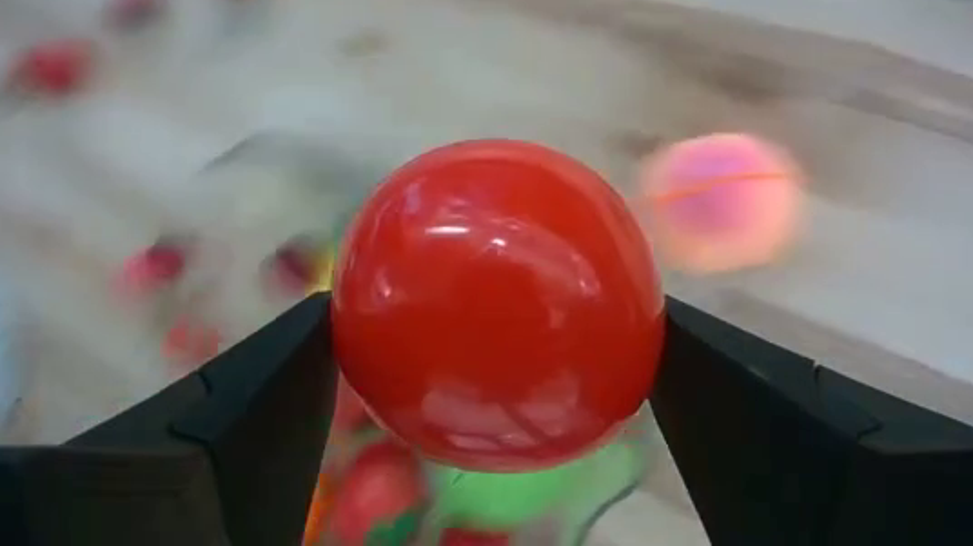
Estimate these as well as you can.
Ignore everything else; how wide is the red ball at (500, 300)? Probably around 50 mm.
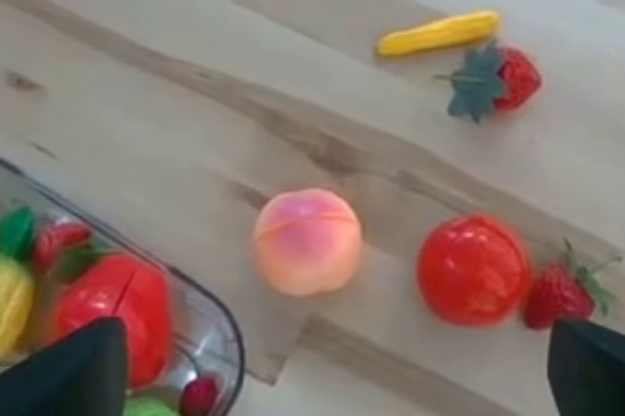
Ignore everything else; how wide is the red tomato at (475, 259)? Probably around 51 mm.
